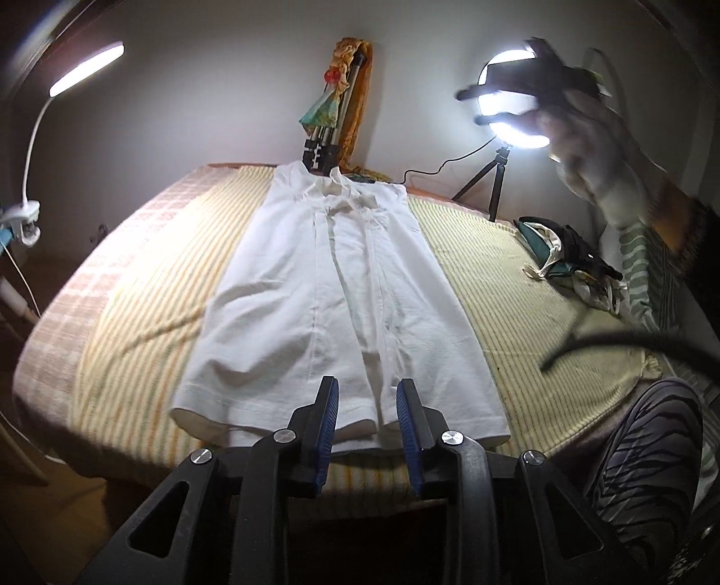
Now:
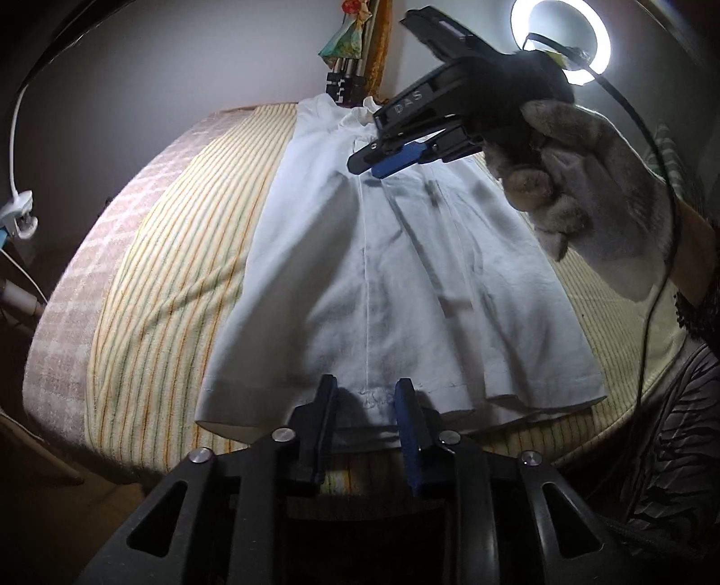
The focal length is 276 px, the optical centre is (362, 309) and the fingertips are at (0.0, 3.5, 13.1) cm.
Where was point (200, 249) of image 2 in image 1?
[175, 293]
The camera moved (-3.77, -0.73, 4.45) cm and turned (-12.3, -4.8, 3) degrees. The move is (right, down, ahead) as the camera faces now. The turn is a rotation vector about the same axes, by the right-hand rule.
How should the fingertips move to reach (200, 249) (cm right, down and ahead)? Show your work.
Same point in image 1: (175, 293)
Lens distortion: too large to triangulate
Estimated depth ~ 17.1 cm
Right of the camera ~ -11.7 cm
Down from the camera ~ -4.4 cm
From the fingertips = (right, down, depth) - fingertips = (-11.7, -4.4, 17.1) - (0.0, 3.5, 13.1) = (-11.7, -7.9, 4.0) cm
Between the fingers? no
